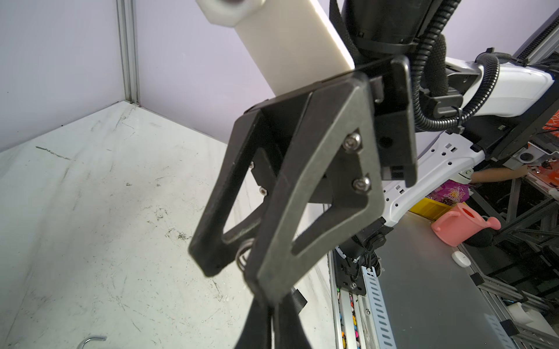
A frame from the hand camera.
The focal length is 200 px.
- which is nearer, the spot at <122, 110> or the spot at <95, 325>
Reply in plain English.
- The spot at <95, 325>, it seems.
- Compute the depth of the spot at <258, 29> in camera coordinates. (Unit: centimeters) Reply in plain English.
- Its depth is about 10 cm.
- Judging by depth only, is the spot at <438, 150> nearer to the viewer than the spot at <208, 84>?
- yes
